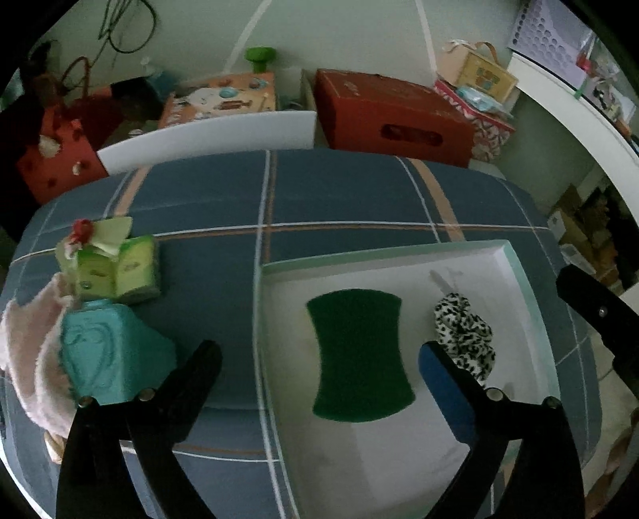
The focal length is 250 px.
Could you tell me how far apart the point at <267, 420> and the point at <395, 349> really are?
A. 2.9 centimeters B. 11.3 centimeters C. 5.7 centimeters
B
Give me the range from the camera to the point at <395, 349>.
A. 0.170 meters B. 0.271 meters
A
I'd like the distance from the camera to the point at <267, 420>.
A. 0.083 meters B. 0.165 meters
B
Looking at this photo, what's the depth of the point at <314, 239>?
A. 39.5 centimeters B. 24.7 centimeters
B
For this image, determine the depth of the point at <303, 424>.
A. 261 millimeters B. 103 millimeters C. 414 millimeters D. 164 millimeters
D
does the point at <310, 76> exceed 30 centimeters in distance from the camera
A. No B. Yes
B
